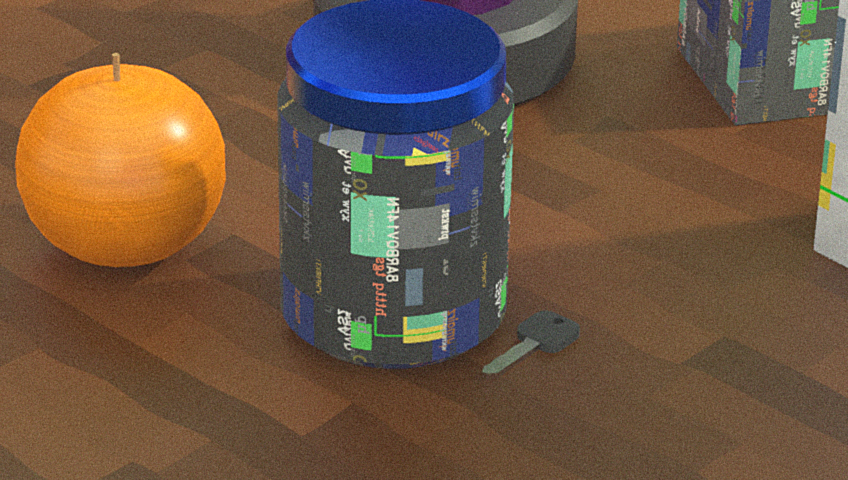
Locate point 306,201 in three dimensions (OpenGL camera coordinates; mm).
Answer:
(-40, 13, -916)

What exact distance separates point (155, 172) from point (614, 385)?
0.177 m

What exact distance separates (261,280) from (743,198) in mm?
193

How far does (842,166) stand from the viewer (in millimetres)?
987

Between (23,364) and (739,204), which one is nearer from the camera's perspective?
(23,364)

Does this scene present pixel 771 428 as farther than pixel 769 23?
No

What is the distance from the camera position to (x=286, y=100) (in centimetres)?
91.8

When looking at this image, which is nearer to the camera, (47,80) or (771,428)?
(771,428)

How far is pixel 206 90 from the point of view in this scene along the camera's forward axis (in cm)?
111.5

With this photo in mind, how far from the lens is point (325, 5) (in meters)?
1.109

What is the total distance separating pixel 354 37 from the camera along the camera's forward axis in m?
0.920

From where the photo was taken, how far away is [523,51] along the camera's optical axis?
1090 mm

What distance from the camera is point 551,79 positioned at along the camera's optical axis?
1110 mm

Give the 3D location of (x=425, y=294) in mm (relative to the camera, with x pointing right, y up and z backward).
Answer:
(1, -18, -922)

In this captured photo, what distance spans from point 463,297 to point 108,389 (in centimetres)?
12.5

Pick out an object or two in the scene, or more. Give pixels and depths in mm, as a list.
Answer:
- jar (394, 182): 897 mm

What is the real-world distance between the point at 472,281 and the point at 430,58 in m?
0.079

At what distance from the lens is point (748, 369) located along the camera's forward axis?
94.6 cm
